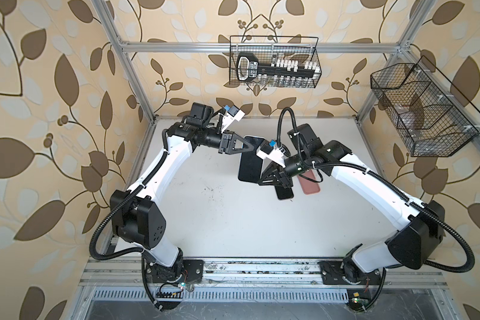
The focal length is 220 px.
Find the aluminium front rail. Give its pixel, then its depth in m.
(277, 276), 0.748 m
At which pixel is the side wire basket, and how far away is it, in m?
(405, 92), 0.878 m
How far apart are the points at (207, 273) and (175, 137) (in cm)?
51.3
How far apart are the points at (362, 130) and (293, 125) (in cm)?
83.0
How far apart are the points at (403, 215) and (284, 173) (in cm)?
28.3
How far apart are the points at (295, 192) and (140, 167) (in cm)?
73.5
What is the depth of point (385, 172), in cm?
105.9
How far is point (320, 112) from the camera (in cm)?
124.0
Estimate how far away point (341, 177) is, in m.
0.523
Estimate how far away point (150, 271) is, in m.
0.751
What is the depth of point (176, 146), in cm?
54.4
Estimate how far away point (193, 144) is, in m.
0.580
